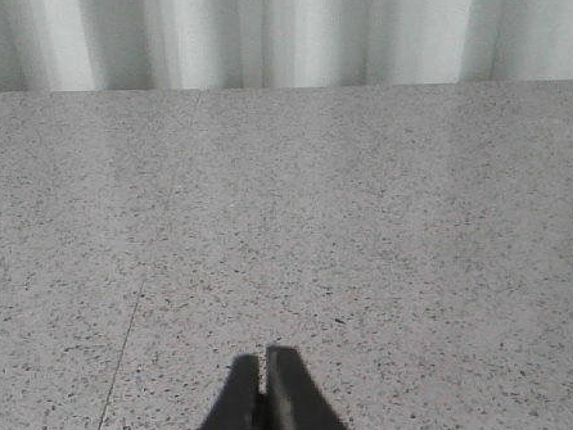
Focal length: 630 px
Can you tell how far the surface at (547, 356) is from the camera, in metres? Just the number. 0.351
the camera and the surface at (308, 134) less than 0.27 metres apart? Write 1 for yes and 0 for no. 0
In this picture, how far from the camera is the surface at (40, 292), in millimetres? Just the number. 397
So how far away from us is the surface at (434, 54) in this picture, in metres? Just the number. 0.667
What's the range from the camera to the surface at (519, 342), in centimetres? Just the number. 35.9
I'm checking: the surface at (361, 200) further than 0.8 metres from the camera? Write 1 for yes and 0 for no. 0
